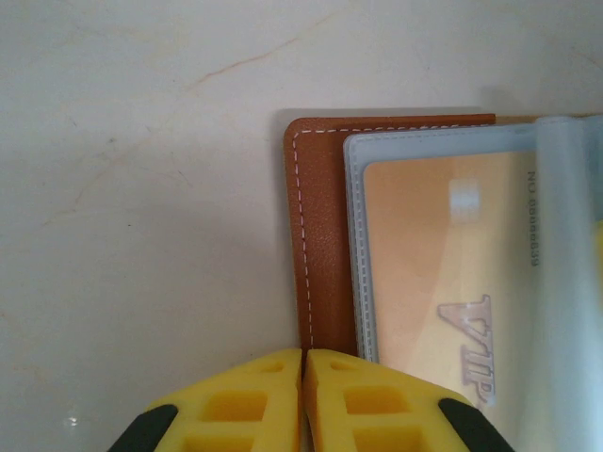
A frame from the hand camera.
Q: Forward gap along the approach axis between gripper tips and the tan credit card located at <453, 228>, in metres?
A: 0.008 m.
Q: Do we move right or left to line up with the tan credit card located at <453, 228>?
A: Right.
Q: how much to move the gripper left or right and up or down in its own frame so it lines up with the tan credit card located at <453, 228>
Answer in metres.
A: 0.033 m to the right, 0.034 m up.
